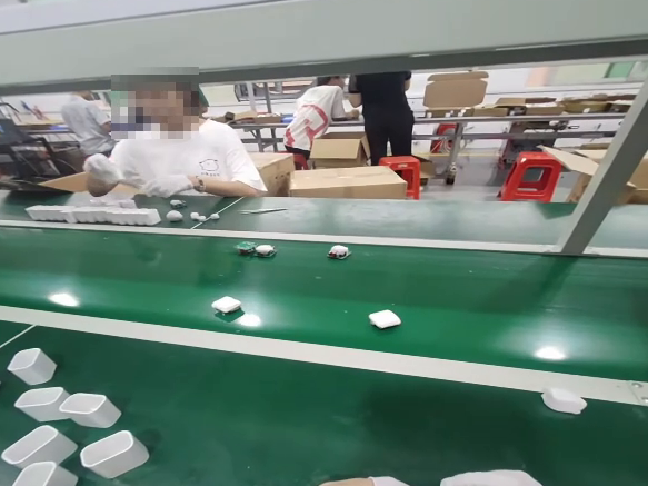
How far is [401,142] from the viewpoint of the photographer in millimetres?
3161

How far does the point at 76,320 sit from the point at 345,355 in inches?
17.75

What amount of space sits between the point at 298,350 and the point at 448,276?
1.141ft

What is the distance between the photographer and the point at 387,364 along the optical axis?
418mm

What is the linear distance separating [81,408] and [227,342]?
0.193 meters

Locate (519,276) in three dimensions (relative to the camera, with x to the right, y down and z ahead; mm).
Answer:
(356, 86, 645)

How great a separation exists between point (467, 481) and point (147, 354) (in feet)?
1.411

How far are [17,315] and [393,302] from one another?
0.638 m

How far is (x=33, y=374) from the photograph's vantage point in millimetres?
401

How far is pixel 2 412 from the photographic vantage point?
368mm

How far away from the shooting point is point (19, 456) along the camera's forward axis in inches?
10.76

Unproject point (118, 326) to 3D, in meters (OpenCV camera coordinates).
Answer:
(-0.326, 0.176, 0.529)

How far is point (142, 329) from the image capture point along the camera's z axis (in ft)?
1.705

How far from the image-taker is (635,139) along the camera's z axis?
602 mm

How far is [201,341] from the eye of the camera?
480 mm

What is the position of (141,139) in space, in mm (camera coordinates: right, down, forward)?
(-579, -418, 1224)

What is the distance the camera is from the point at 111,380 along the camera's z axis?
1.354 feet

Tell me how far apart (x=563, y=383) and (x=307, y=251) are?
0.552m
